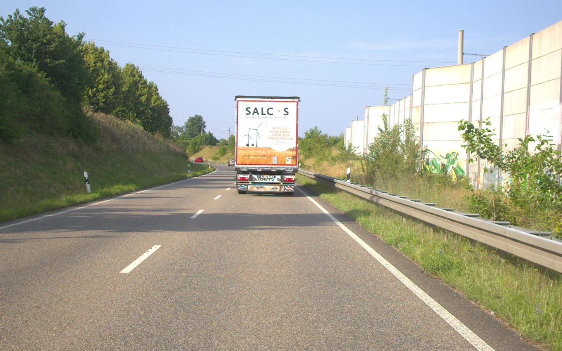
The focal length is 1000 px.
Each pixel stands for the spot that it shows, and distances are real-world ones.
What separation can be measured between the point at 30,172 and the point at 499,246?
101 ft

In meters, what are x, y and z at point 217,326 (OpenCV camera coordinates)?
(-0.56, 1.40, 9.14)

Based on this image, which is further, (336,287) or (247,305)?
(336,287)

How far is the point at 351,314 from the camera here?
978cm

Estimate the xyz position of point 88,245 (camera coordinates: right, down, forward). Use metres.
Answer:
(-3.24, 1.25, 17.06)

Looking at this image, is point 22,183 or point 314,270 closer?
point 314,270

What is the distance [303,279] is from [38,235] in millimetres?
7988

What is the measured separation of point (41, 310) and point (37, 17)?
185 ft

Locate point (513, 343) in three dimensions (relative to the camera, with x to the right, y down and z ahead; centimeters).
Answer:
(195, 142, 835)

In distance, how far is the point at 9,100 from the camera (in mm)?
43199

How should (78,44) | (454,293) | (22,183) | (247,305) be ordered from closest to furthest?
(247,305) → (454,293) → (22,183) → (78,44)

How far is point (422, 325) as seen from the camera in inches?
367

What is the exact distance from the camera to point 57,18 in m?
63.4

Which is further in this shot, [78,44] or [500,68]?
[78,44]

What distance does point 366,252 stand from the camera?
16.5 m

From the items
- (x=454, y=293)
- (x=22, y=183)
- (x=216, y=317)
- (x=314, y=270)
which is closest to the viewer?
(x=216, y=317)

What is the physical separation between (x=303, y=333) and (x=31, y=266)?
20.1 ft

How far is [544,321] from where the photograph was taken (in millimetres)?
8717

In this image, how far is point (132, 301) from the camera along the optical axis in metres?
10.6

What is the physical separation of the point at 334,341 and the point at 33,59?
56538mm

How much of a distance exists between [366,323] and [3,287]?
4.55 m

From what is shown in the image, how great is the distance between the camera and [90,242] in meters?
17.8

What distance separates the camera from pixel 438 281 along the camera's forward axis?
497 inches
